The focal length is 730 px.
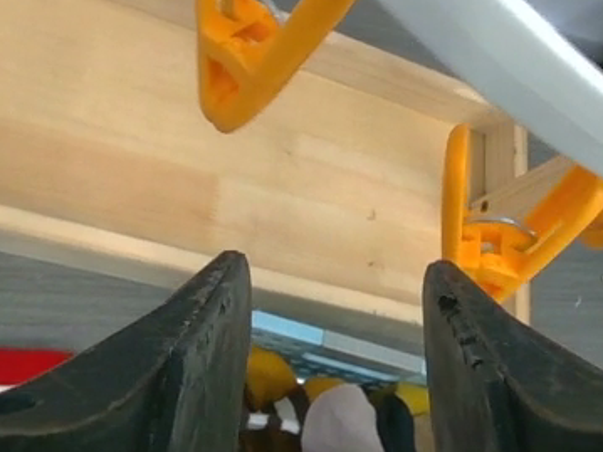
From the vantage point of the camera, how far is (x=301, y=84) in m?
0.64

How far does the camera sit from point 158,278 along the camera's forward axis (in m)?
0.52

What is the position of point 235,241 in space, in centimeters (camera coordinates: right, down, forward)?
(-5.0, 1.1, 57.2)

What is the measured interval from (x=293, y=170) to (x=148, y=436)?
54.2cm

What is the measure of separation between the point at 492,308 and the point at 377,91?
1.904 ft

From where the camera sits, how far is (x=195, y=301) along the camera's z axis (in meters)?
0.11

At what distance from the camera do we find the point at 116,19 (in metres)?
0.58

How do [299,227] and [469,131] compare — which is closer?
[299,227]

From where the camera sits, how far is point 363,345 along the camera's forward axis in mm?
504

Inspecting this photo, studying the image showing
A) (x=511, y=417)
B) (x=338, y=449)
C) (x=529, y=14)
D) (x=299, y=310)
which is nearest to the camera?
(x=511, y=417)

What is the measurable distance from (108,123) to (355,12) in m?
0.28

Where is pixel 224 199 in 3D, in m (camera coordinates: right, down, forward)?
(-0.060, -0.022, 0.578)

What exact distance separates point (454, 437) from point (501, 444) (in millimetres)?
31

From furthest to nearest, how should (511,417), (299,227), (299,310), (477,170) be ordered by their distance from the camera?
(477,170) → (299,227) → (299,310) → (511,417)

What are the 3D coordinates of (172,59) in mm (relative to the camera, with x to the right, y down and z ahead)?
(-105, -137, 595)

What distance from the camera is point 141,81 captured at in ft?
1.90

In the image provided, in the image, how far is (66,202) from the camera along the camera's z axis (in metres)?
0.53

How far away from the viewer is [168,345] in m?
0.10

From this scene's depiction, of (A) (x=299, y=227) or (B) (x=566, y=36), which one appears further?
(B) (x=566, y=36)

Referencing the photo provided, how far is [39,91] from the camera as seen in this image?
1.774 feet

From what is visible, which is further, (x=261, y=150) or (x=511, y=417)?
(x=261, y=150)

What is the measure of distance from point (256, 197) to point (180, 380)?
506mm

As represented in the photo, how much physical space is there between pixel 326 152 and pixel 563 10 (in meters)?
0.38
